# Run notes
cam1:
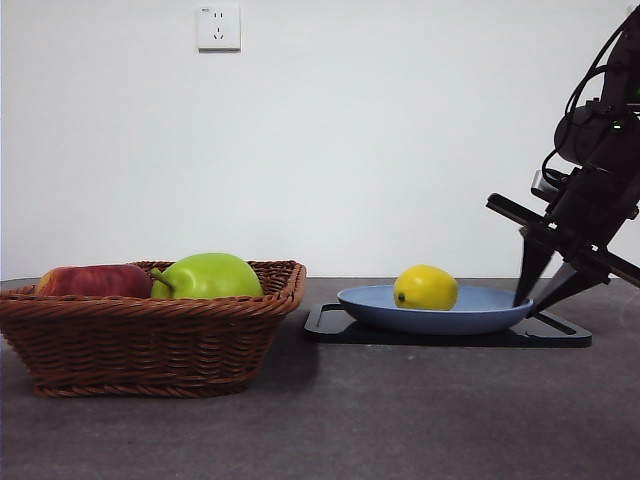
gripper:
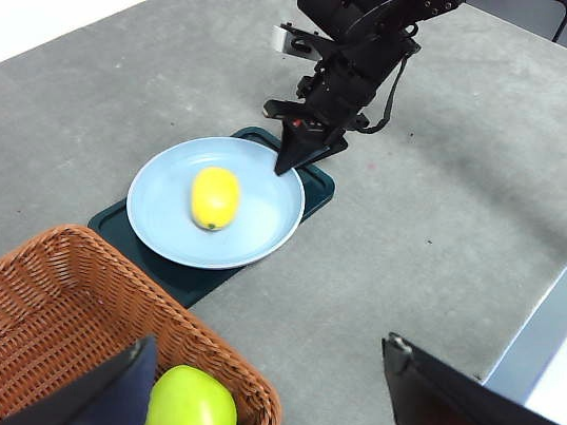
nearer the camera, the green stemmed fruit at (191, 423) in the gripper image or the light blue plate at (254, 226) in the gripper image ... green stemmed fruit
